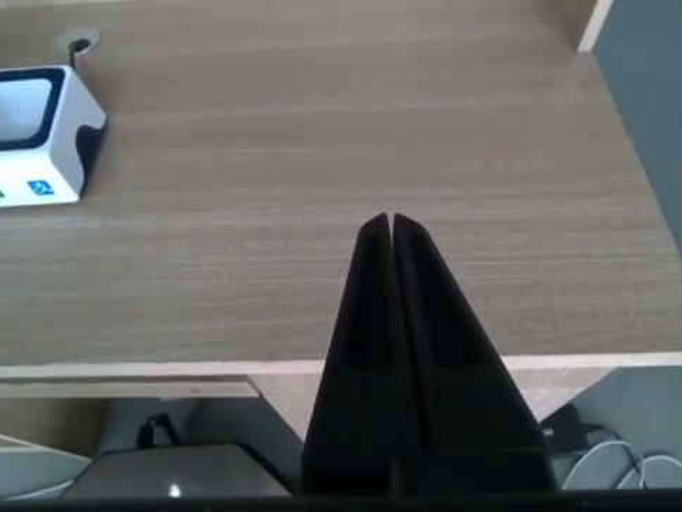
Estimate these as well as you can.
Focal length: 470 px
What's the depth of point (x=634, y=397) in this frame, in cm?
101.6 cm.
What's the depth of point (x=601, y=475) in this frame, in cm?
92.5 cm.
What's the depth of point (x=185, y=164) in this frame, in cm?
43.4 cm.
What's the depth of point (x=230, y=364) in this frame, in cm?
33.5 cm.
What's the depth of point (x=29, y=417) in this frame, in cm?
83.4 cm.
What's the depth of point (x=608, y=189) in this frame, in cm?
40.0 cm.
